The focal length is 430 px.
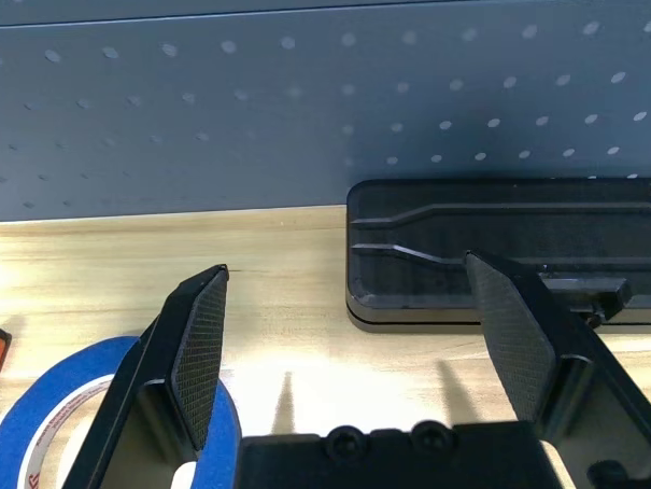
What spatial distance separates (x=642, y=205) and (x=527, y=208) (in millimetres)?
62

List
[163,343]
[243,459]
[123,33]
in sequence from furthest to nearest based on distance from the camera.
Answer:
[123,33], [163,343], [243,459]

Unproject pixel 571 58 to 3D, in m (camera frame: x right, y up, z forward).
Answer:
(0.115, 0.086, 0.196)

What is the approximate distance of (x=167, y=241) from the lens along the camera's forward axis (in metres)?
0.260

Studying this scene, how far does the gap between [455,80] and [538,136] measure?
68 mm

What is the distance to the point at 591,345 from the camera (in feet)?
0.269

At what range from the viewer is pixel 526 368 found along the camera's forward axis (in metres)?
0.093

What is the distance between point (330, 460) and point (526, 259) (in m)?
0.186

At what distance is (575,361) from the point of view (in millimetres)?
80

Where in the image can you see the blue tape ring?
(83,360)

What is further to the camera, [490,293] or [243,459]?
[490,293]

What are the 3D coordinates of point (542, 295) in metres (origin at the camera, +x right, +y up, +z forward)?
(0.050, -0.012, 0.098)

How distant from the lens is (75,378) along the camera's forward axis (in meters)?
0.210

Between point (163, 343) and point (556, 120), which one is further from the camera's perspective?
point (556, 120)

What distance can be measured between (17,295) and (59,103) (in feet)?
0.378

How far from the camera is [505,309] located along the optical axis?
0.345ft

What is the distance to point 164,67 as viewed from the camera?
0.193 m

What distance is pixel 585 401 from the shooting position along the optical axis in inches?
3.13
